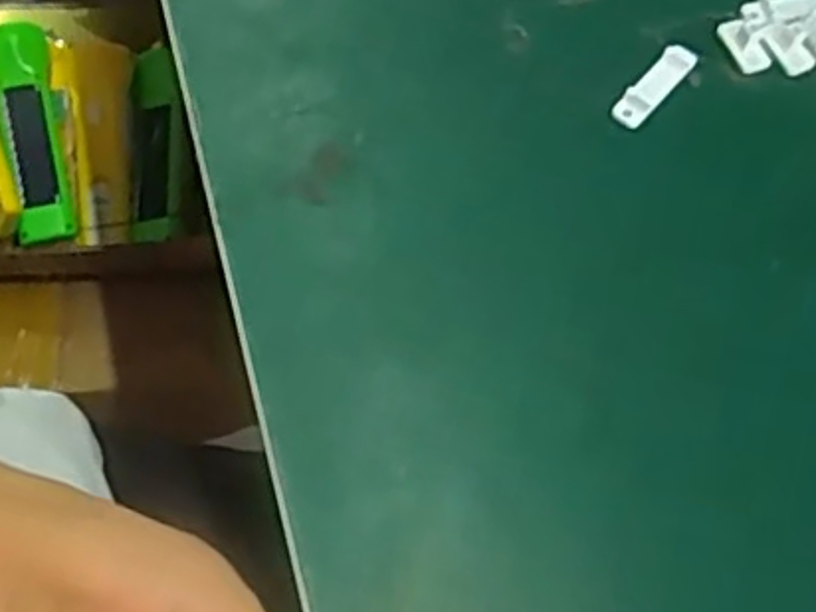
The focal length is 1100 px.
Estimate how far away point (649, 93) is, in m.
0.350
